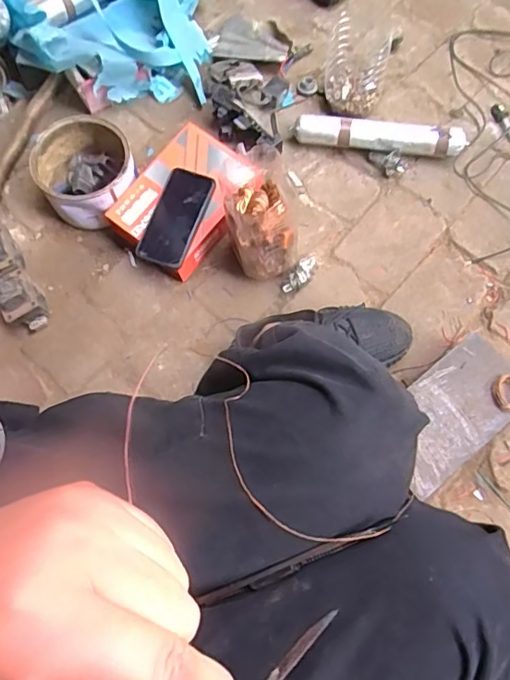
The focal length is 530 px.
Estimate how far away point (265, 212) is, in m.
0.72
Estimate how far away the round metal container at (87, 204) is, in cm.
84.0
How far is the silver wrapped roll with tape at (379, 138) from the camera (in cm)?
86.5
